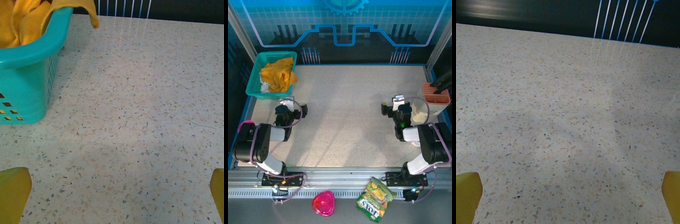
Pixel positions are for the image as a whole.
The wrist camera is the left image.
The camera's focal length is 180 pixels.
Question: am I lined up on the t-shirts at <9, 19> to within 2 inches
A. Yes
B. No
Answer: B. No

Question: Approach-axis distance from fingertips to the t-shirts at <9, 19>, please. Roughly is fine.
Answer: 5 inches.

